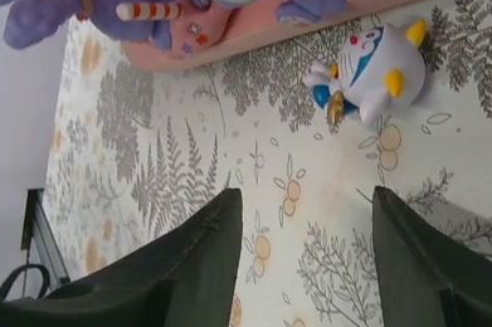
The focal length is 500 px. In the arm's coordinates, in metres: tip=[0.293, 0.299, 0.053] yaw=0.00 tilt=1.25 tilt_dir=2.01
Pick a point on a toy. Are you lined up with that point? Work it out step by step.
Toy: pixel (378, 74)
Where the gripper would land if it went straight down: (397, 196)
Gap right in the picture ≈ 0.017 m, ignoring height (the point only appears left of the landing spot because of the viewpoint)
Gap up in the picture ≈ 0.035 m
Picture right, in the arm's axes = (cos(yaw), sin(yaw)) = (cos(0.00), sin(0.00)) = (1.000, 0.000)
Picture up, in the arm's axes = (-sin(yaw), cos(yaw)) = (0.000, 1.000)
Move = gap right × picture right + gap up × picture up = 0.017 × (1.000, 0.000) + 0.035 × (0.000, 1.000) = (0.017, 0.035) m
Target = tip + move = (0.293, 0.299) + (0.017, 0.035) = (0.310, 0.334) m
Length of the move = √(0.017² + 0.035²) = 0.039 m
Lined up (within 0.02 m)? 0.039 ≥ 0.02, so no
